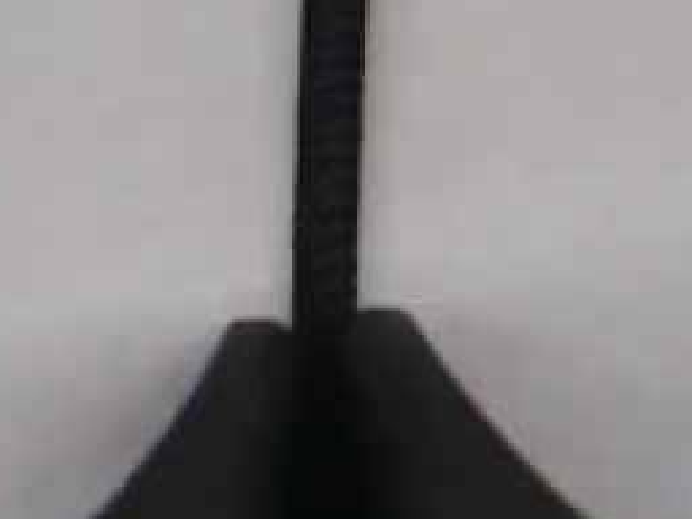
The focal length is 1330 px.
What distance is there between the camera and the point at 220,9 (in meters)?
0.130

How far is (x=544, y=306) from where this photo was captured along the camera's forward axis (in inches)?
5.00

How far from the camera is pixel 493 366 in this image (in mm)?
126

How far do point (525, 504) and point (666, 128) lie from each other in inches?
2.18

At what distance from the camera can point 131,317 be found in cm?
12.6

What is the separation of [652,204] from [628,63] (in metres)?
0.014

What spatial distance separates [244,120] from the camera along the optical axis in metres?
0.129

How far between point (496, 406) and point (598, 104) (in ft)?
0.100

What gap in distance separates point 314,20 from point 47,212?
0.032 m

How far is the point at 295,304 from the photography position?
123 millimetres

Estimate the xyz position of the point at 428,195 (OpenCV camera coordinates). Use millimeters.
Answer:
(8, -6, 128)

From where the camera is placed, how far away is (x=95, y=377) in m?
0.125

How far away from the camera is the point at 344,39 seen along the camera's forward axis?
0.125 meters

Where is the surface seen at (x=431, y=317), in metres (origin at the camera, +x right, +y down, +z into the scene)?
(0.008, 0.005, 0.127)

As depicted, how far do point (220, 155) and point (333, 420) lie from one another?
28 mm

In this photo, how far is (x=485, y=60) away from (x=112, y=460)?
0.052 meters

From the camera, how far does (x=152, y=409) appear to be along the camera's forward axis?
0.125m

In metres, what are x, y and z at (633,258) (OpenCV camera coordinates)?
(0.027, 0.000, 0.128)
